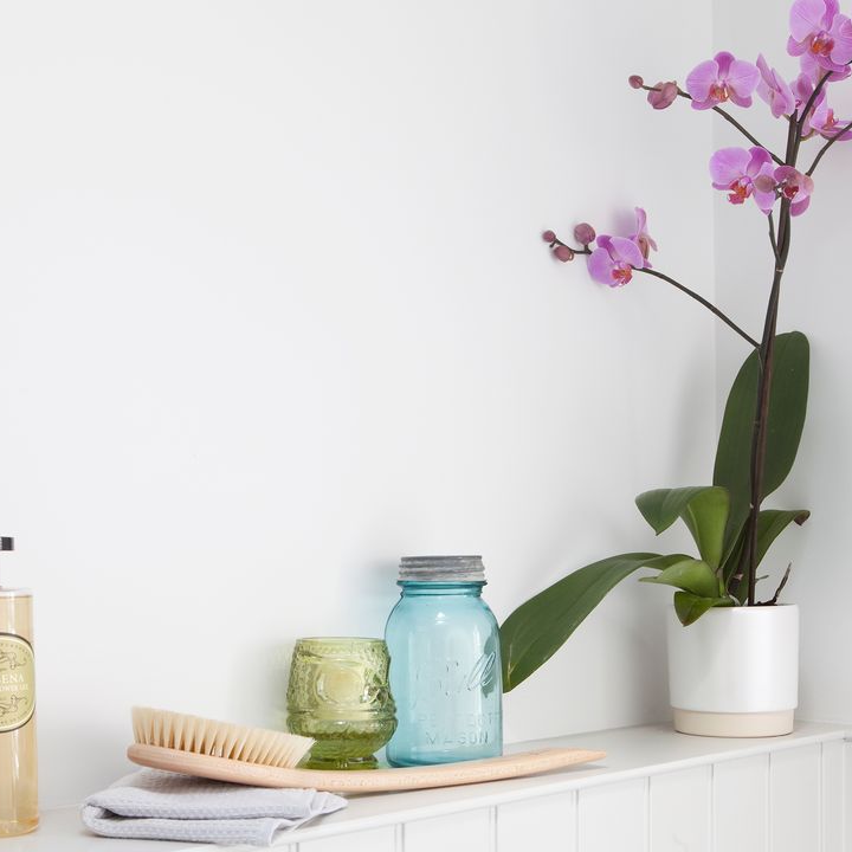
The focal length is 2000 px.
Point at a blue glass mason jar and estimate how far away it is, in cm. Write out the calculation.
Position in the image: (443, 663)
Edge pixels: (441, 556), (445, 761)
Span in the image = √((445 − 441)² + (761 − 556)²) = 205 px
Physical span ≈ 17.2 cm
Distance = focal length × physical span / span in the image = 2000 × 17.2 / 205 = 167.8 cm
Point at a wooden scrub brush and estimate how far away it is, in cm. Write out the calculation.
Position in the image: (285, 753)
Edge pixels: (130, 748), (604, 756)
Span in the image = √((604 − 130)² + (756 − 748)²) = 474 px
Physical span ≈ 34.9 cm
Distance = focal length × physical span / span in the image = 2000 × 34.9 / 474 = 147.3 cm
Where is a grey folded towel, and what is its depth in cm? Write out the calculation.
Position in the image: (200, 808)
Edge pixels: (85, 808), (346, 805)
Span in the image = √((346 − 85)² + (808 − 805)²) = 261 px
Physical span ≈ 18.4 cm
Distance = focal length × physical span / span in the image = 2000 × 18.4 / 261 = 141.0 cm
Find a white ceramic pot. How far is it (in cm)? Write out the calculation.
Position in the image: (735, 672)
Edge pixels: (672, 715), (799, 626)
Span in the image = √((799 − 672)² + (715 − 626)²) = 155 px
Physical span ≈ 14.4 cm
Distance = focal length × physical span / span in the image = 2000 × 14.4 / 155 = 185.8 cm
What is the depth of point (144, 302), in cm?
159.2
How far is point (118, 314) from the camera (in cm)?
157.5
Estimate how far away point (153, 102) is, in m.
1.610
